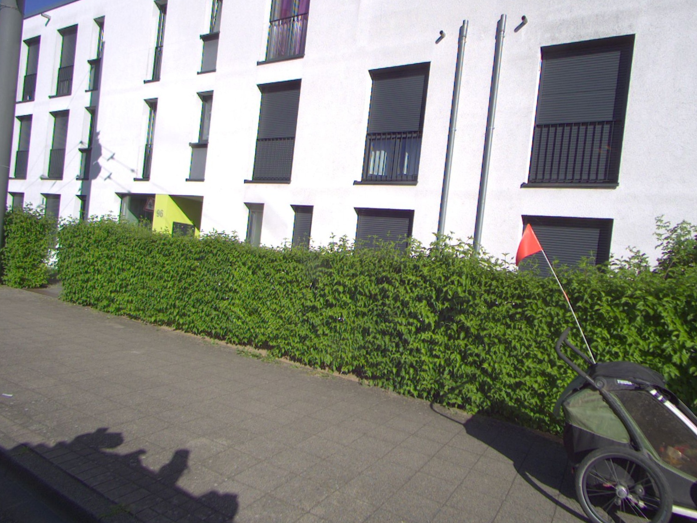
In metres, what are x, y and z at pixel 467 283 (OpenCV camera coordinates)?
(1.24, 0.21, 4.69)

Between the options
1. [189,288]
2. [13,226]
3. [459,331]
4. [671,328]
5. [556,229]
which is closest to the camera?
[671,328]

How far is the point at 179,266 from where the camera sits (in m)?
7.24

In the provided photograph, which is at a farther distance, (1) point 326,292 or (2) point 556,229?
(2) point 556,229

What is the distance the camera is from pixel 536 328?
432 centimetres

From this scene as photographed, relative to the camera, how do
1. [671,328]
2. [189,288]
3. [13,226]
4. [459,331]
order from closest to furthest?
1. [671,328]
2. [459,331]
3. [189,288]
4. [13,226]

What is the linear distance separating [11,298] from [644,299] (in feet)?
33.9

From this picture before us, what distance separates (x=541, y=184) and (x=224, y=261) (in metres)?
5.35

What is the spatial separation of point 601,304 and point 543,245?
4068 mm

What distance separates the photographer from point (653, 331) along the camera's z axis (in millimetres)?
3763

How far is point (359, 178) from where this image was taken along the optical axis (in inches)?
388

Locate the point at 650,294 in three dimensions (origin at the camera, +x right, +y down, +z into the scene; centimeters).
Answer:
(260, 27, 383)

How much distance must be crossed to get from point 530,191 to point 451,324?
410cm

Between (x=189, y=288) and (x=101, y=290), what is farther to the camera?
(x=101, y=290)

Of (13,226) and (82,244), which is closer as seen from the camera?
(82,244)

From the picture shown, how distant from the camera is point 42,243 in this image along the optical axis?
35.3 ft

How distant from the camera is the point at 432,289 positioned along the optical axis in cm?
492

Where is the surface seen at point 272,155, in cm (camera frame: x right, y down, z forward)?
(-186, -250, 1147)

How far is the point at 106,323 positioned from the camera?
290 inches

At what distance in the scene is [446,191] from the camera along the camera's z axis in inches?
338

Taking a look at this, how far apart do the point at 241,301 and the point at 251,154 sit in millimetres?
5989

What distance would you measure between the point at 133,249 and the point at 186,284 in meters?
1.48

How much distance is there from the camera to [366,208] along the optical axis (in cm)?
963
